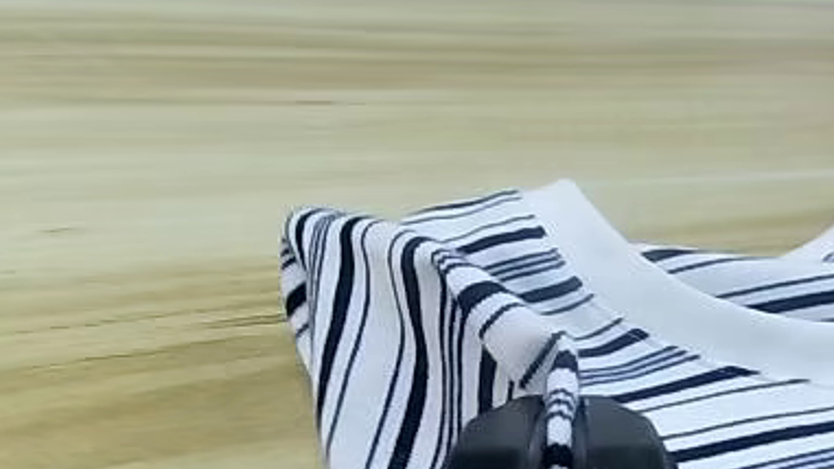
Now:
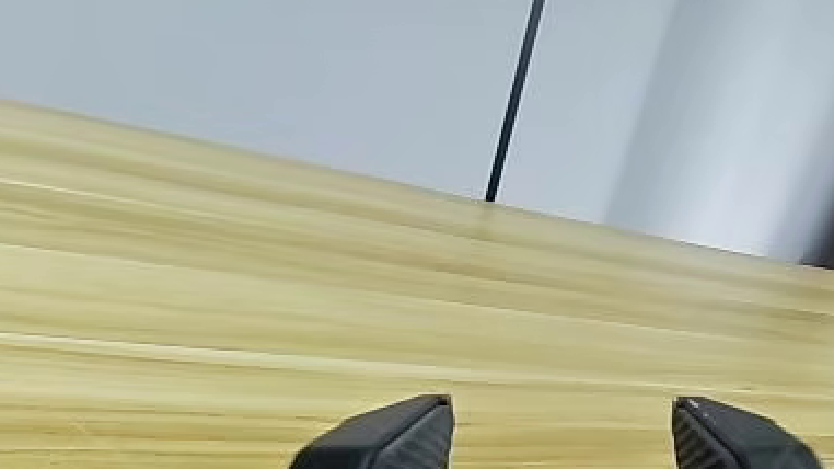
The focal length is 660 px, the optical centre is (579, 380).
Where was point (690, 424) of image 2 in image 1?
on the gripper
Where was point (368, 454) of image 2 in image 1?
on the gripper
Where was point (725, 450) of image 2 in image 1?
on the gripper
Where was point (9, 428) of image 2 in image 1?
out of view
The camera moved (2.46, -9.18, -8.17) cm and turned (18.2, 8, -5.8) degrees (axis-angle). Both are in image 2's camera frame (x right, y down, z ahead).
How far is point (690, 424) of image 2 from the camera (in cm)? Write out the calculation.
Match in image 1: it moves with the camera, so can't triangulate
Depth by eye: about 8.8 cm
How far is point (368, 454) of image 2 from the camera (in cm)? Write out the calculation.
Match in image 1: it moves with the camera, so can't triangulate
Depth by eye: about 7.2 cm
